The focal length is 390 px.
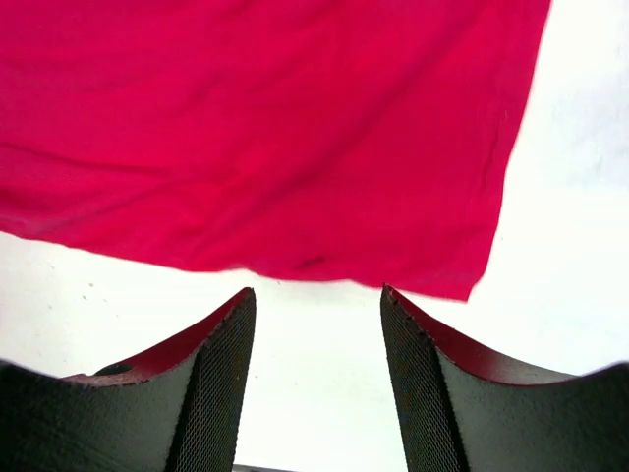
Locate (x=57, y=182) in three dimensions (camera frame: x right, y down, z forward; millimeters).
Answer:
(-183, -41, 263)

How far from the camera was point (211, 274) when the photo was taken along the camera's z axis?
286 mm

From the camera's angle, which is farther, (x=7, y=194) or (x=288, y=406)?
(x=288, y=406)

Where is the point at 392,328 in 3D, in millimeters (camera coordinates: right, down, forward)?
(24, 29, 131)

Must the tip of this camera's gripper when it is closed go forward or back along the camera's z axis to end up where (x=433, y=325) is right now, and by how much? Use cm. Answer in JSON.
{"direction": "back", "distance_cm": 4.5}

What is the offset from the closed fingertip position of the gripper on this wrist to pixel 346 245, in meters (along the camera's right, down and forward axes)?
(0.017, -0.016, 0.108)

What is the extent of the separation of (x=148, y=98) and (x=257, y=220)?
3.95 inches

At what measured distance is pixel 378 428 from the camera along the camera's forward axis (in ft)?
1.057

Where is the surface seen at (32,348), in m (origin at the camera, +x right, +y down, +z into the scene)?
(-0.257, 0.094, 0.339)

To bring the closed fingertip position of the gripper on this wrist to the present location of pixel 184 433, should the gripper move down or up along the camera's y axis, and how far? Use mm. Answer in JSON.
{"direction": "down", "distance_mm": 19}

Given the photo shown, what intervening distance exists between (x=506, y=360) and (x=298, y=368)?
0.248m

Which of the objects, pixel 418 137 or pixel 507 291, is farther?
pixel 507 291

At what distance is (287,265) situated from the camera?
264 mm

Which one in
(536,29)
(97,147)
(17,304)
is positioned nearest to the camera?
(536,29)

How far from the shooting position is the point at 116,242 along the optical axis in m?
0.279

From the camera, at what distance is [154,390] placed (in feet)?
0.201

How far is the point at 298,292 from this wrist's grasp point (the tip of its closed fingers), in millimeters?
135

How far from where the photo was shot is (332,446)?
0.338 m

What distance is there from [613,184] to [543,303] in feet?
0.282

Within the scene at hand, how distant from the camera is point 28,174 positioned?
265mm

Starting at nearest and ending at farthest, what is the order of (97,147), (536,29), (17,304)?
(536,29)
(97,147)
(17,304)

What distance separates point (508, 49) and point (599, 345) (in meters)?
0.208

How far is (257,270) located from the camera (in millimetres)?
269

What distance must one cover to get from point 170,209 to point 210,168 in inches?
1.67

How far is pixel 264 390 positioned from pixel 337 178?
19.1 cm

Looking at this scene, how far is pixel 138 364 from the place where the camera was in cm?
7.8
